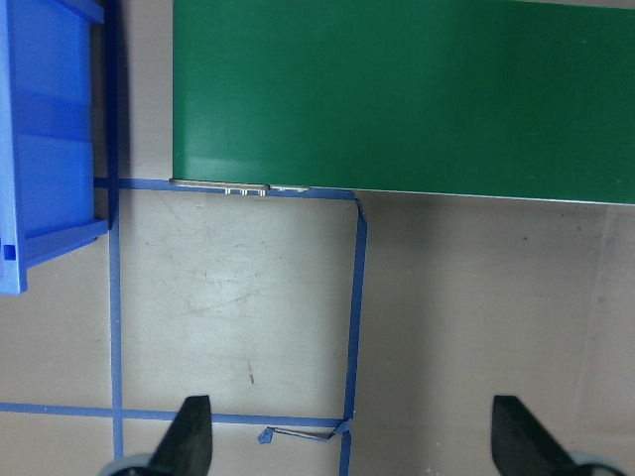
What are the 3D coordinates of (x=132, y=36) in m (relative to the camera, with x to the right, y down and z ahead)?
(-0.171, -0.185, 0.418)

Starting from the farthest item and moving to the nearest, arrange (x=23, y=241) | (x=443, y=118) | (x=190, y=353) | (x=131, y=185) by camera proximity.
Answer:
1. (x=190, y=353)
2. (x=131, y=185)
3. (x=443, y=118)
4. (x=23, y=241)

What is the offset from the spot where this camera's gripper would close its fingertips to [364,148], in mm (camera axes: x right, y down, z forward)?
(23, -131, 209)

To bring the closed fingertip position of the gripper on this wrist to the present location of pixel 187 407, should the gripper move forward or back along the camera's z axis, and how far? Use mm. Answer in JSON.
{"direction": "back", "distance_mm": 25}

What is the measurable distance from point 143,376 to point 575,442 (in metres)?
0.462

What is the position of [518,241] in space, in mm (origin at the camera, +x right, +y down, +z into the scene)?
(195, 2, 453)

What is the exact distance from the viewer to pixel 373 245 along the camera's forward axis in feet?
1.484

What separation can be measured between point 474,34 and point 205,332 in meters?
0.363

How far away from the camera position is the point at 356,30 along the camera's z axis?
13.97 inches

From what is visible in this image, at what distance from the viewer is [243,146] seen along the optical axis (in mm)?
368

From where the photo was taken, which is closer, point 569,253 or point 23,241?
point 23,241

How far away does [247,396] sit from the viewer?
1.568ft

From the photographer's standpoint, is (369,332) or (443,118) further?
(369,332)

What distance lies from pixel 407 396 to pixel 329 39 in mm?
351

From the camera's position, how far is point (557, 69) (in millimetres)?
362

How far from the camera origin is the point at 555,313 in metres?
0.466

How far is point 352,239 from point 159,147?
204 millimetres

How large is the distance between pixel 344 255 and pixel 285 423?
0.625 ft

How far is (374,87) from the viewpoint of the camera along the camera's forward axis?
1.188ft

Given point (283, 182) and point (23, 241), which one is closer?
point (23, 241)

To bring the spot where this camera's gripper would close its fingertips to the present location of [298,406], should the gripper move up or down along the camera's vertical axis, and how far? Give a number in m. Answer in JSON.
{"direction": "down", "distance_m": 0.116}

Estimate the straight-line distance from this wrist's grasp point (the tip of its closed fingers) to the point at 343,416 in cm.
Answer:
34.7

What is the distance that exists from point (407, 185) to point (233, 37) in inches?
7.02

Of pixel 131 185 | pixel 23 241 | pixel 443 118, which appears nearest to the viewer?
pixel 23 241

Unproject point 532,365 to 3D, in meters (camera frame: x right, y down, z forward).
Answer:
(0.219, 0.130, 0.475)

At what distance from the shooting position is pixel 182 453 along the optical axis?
0.115 m

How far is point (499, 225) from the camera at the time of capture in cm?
45.0
